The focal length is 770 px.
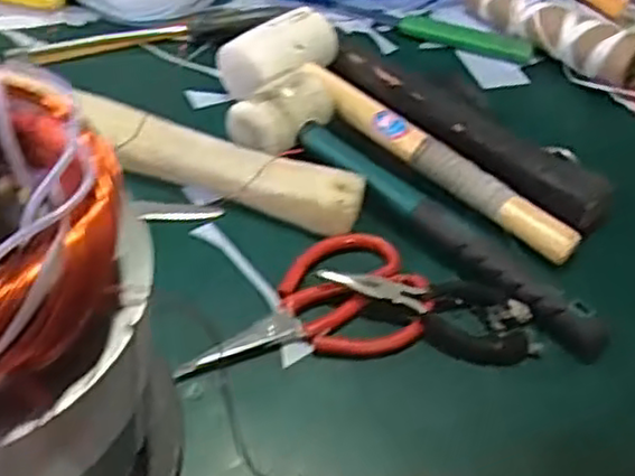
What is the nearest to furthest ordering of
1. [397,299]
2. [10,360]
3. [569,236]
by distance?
[10,360], [397,299], [569,236]

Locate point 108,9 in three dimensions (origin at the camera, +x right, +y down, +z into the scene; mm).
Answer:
(-180, -197, 659)

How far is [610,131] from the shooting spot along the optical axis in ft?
2.076

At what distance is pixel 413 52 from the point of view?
2.187 feet

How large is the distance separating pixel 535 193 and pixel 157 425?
29.8 cm

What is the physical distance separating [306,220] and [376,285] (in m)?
0.065

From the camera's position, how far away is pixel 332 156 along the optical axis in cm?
53.7

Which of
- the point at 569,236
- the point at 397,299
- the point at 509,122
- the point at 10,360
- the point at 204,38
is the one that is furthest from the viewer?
the point at 509,122

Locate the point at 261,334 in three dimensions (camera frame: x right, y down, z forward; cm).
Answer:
(-3.3, 5.6, 45.1)

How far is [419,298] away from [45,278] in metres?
0.279

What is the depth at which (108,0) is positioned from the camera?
2.270 ft

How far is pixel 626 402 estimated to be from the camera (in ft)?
1.475

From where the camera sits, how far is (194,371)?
0.429 m

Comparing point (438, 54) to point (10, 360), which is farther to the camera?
point (438, 54)

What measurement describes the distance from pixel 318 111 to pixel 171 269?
16.0cm

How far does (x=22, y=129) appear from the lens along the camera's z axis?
281mm

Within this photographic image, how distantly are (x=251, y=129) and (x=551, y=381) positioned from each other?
25.5 cm

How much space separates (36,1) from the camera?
654 mm

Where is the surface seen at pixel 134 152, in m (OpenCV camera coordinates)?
(-0.125, -0.058, 0.525)

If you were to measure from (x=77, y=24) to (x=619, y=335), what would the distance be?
499mm

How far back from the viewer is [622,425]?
1.440 feet

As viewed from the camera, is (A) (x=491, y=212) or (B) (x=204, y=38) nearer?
(A) (x=491, y=212)

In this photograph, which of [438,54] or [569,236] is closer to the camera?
[569,236]
